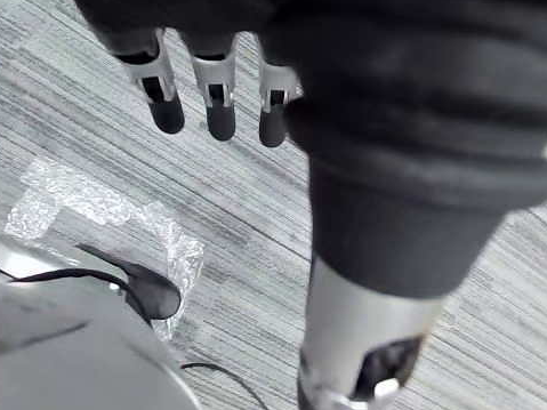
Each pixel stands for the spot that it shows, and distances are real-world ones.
I want to know how far point 240,145 is from point 307,138. Use a full sentence.
The segment joining point 240,145 and point 307,138 has a length of 55.1 cm.
Distance, point 431,101 to point 203,151? Use a full sentence.
The real-world distance between point 431,101 and point 203,151 is approximately 56.3 cm.
Is it the case that point 392,75 is closer to the camera than point 240,271? (yes/no)
Yes
Depth order question: does point 431,101 come after point 240,145 going away from the camera? (yes/no)
No
